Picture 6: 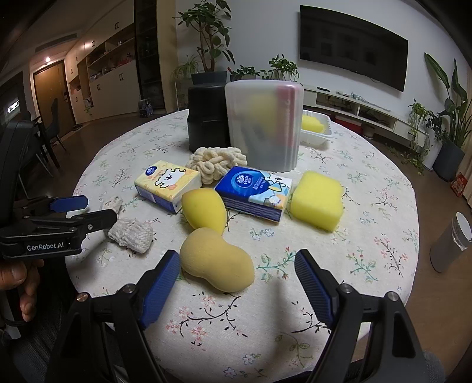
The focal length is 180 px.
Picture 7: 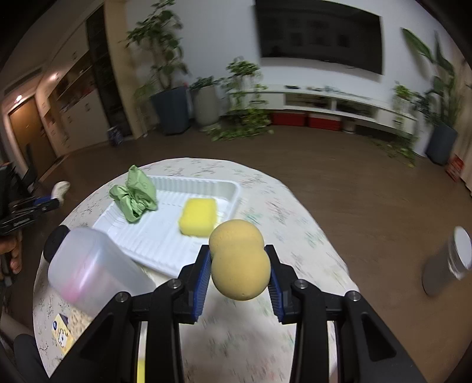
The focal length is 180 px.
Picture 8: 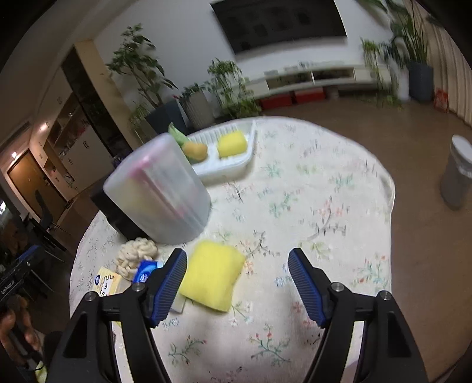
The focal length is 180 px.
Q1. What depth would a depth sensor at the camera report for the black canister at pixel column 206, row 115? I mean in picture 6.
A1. 9.6in.

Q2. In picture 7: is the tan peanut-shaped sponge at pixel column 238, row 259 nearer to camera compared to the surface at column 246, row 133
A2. Yes.

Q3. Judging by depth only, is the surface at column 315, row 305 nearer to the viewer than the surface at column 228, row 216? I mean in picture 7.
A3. Yes.

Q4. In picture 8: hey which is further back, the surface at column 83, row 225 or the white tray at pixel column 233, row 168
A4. The surface at column 83, row 225.

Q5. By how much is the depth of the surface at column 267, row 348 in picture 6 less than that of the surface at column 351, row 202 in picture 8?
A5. 3.4in.

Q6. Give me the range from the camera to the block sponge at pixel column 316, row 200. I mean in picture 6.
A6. 6.7in.

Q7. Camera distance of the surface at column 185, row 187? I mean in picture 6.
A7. 7.5in.

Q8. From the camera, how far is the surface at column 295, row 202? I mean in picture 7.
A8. 12.4in.

